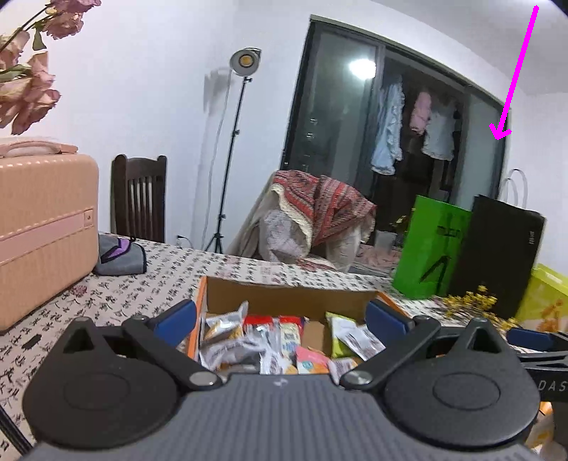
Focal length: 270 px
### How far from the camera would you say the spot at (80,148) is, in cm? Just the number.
51.5

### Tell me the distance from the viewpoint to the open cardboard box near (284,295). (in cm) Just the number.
44.3

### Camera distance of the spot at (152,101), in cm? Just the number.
86.0

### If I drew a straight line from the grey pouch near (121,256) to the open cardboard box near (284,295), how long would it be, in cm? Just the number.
37.0

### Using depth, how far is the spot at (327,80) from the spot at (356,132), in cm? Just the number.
48.6

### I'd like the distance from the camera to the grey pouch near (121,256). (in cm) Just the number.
51.1

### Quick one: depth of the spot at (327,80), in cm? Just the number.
185.2

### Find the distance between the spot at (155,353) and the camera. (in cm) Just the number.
6.8

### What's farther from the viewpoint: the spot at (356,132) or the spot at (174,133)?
spot at (356,132)

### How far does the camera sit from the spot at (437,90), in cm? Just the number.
227.9

